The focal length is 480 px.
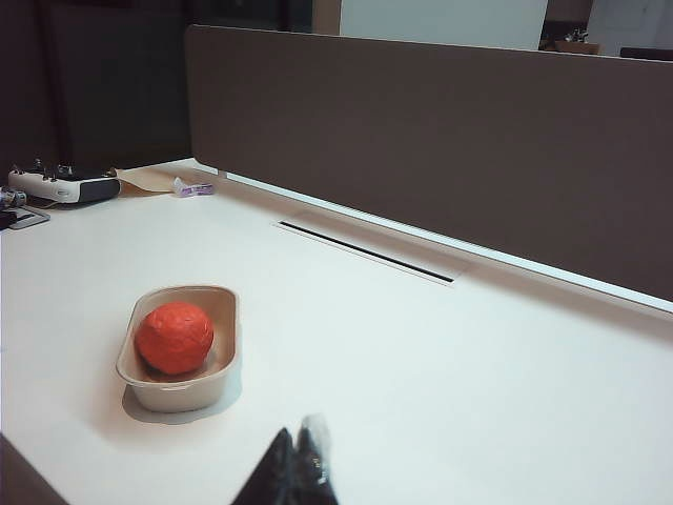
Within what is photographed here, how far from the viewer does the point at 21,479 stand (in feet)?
1.31

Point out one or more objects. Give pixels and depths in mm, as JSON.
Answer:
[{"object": "black-and-white controller", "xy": [63, 185], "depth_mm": 918}]

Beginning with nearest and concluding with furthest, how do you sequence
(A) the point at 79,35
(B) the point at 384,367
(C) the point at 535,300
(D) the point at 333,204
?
(B) the point at 384,367 < (C) the point at 535,300 < (D) the point at 333,204 < (A) the point at 79,35

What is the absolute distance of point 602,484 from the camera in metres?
0.42

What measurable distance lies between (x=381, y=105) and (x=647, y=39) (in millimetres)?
3949

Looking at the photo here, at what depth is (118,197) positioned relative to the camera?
1013 millimetres

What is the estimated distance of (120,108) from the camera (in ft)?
5.69

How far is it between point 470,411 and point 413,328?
0.509 feet

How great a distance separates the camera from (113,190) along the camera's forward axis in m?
1.00

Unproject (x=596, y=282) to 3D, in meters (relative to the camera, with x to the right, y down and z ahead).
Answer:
(0.415, 0.051, 0.785)

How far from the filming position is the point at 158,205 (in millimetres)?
991

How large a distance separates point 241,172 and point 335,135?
30.8 cm

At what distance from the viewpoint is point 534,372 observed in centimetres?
56.5

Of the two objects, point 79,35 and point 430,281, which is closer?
point 430,281

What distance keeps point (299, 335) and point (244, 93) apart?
0.66 m

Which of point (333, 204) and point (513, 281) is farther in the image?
point (333, 204)

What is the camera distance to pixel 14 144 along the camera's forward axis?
1.50m

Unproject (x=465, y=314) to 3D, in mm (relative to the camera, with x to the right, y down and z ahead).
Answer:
(174, 89, 677)
